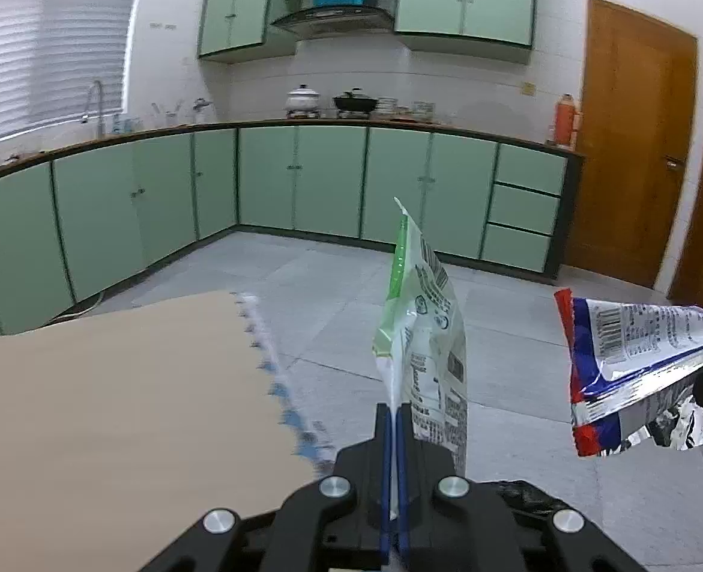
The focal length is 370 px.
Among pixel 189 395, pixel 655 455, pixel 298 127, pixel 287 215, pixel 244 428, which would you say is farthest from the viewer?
pixel 287 215

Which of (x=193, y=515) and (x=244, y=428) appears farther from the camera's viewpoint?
(x=244, y=428)

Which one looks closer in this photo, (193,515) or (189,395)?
(193,515)

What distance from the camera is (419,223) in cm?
208.1

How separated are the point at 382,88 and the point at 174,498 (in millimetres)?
2668

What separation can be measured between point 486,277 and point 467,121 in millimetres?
1118

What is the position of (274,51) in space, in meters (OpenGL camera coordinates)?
(-0.632, 1.788, -2.368)

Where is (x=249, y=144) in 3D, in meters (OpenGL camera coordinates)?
(-0.699, 0.957, -2.302)

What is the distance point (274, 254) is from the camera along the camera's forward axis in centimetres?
213.4

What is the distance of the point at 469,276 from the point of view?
1.949 m

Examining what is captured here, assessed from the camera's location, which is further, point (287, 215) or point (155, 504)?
point (287, 215)

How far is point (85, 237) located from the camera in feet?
4.599

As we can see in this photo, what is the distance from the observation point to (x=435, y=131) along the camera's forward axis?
1852 millimetres

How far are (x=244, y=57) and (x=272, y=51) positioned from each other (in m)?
0.294

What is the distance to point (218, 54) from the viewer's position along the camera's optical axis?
2280mm

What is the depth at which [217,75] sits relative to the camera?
8.396 ft

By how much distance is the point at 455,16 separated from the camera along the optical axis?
5.349 ft

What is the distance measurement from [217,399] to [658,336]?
313mm

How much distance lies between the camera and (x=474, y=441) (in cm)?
87.8

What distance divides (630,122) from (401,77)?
63.38 inches

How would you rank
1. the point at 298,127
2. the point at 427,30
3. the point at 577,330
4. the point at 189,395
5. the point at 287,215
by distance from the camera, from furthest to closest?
1. the point at 287,215
2. the point at 298,127
3. the point at 427,30
4. the point at 189,395
5. the point at 577,330

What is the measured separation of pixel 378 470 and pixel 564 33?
2.780 m

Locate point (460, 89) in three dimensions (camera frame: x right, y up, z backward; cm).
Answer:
(69.1, 134.7, -217.1)
